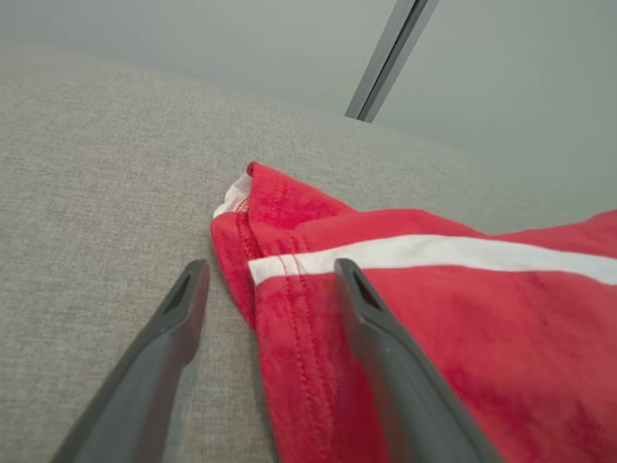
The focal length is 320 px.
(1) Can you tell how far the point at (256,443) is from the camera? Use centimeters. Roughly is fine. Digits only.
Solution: 10
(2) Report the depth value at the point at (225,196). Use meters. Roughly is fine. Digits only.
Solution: 0.16
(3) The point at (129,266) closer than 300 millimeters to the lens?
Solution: Yes.
